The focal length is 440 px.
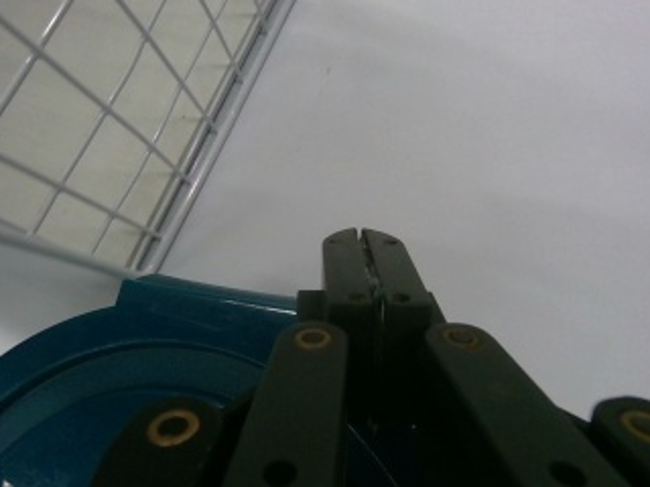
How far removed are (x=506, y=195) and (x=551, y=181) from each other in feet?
0.057

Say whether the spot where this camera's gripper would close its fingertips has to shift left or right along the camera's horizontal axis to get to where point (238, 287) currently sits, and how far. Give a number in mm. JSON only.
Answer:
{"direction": "left", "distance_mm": 42}

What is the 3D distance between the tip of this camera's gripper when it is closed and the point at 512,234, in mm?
81

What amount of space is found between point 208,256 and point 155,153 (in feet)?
0.149

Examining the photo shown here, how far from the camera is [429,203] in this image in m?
0.171

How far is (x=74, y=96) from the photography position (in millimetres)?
190

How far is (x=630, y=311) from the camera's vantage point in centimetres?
15.3

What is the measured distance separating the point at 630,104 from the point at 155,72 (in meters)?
0.191

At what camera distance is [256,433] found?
0.053m

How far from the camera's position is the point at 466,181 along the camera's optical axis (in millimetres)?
171

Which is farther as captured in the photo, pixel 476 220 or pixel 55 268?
pixel 55 268

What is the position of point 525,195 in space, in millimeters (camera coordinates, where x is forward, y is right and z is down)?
(166, 75, -18)

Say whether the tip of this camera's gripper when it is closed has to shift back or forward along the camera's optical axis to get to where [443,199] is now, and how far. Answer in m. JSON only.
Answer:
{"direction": "forward", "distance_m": 0.058}

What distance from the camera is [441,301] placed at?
16.3 centimetres

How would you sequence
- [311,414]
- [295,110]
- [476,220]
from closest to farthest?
[311,414] → [476,220] → [295,110]

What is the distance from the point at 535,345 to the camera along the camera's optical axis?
15.5cm

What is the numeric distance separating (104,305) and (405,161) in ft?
0.449

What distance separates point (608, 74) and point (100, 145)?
206 mm

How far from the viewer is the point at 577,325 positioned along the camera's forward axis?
0.155 metres

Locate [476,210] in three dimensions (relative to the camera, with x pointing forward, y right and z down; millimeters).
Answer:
(168, 57, -13)

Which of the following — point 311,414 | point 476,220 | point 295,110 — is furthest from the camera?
point 295,110

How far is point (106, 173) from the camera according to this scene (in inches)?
7.05

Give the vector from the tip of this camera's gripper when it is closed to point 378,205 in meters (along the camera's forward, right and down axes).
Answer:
(0.061, 0.013, -0.021)

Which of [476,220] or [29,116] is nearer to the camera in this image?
[476,220]

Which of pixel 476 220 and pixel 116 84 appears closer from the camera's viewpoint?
pixel 476 220

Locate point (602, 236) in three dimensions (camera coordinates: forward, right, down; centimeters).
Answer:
(15.9, 10.0, -0.3)

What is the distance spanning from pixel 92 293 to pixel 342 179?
115 millimetres
